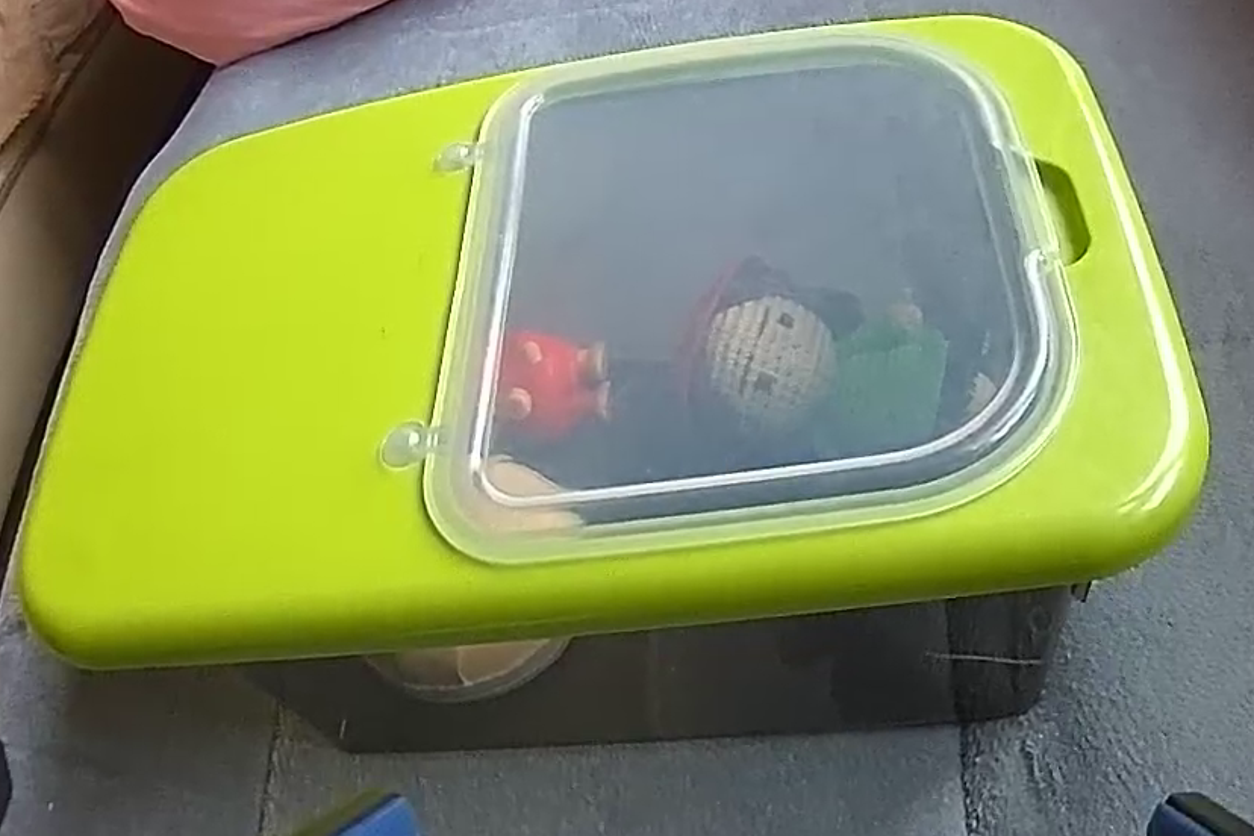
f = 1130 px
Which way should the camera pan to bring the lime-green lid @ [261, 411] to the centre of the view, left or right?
Left.

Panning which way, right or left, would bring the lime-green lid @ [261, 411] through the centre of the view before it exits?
Left.

